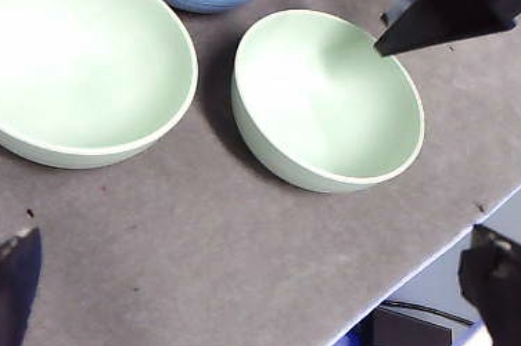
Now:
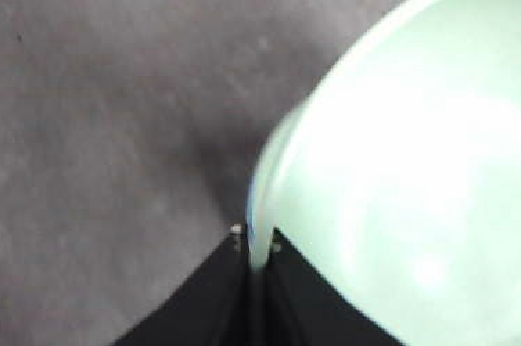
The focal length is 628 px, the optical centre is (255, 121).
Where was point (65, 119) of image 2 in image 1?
out of view
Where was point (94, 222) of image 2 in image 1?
out of view
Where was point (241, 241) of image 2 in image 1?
on the gripper
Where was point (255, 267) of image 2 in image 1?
on the gripper
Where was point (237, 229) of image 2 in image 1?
on the gripper
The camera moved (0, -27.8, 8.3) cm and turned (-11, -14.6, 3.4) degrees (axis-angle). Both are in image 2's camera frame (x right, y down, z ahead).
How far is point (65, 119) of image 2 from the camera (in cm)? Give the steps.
Match in image 1: out of view, so can't triangulate
Depth ≈ 38.9 cm
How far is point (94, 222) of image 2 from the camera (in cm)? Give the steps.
Match in image 1: out of view, so can't triangulate
Depth ≈ 36.7 cm
